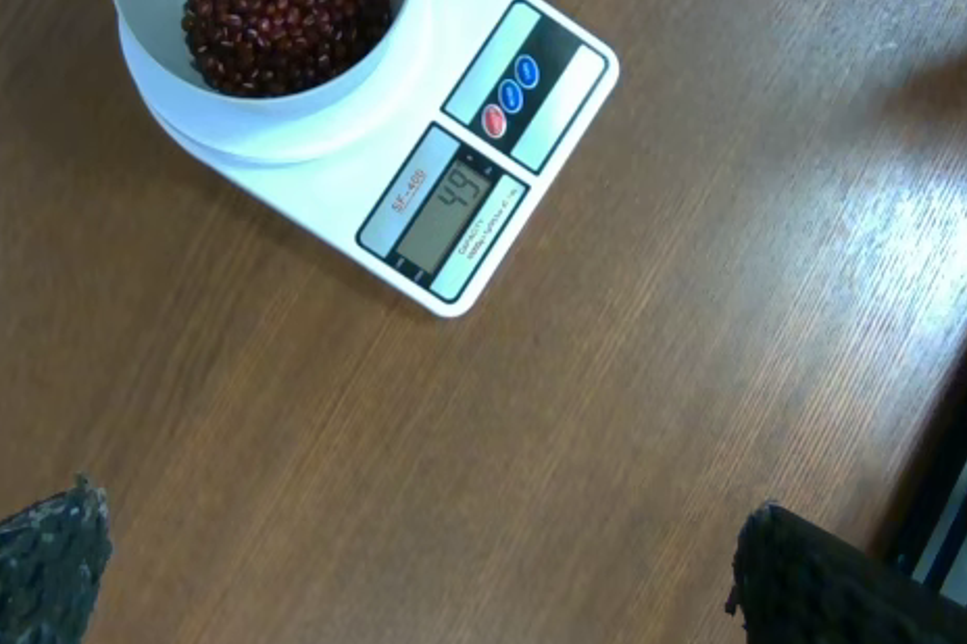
In gripper-forward terms, how far away is the display at <447, 217> from the tips? (in m) Roughly is fine. -> 0.23 metres
